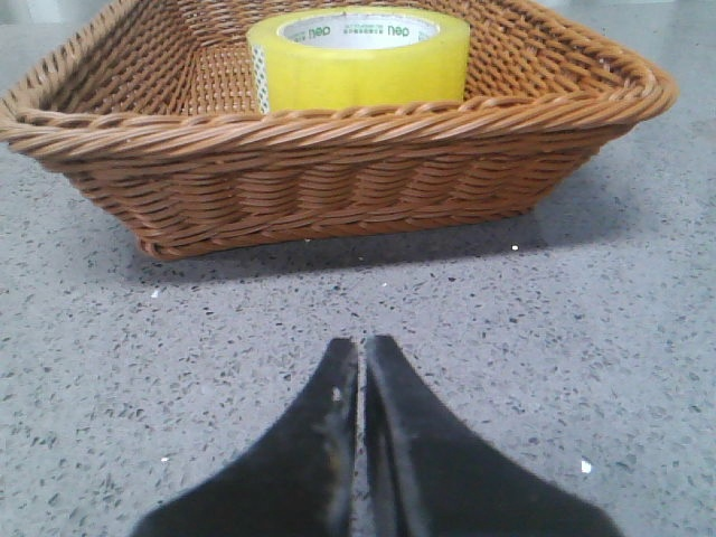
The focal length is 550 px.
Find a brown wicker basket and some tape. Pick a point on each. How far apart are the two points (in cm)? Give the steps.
Brown wicker basket: pixel (347, 179), depth ≈ 20.0 cm
Tape: pixel (333, 58), depth ≈ 24.1 cm
Difference across the image ≈ 5.8 cm
Depth difference = 24.1 - 20.0 = 4.1 cm
Distance = sqrt(difference across the image^2 + depth difference^2) = sqrt(5.8^2 + 4.1^2) = 7.1 cm
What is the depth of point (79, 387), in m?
0.174
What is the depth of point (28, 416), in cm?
16.5
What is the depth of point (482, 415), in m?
0.164
